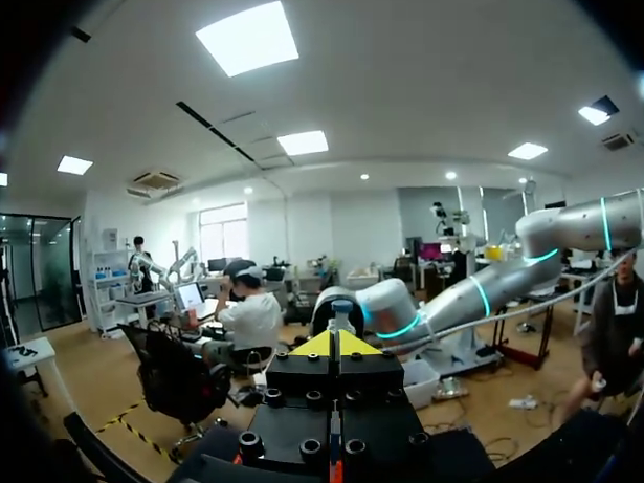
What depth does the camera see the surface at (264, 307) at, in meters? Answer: 1.467 meters
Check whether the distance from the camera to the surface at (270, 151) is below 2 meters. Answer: No
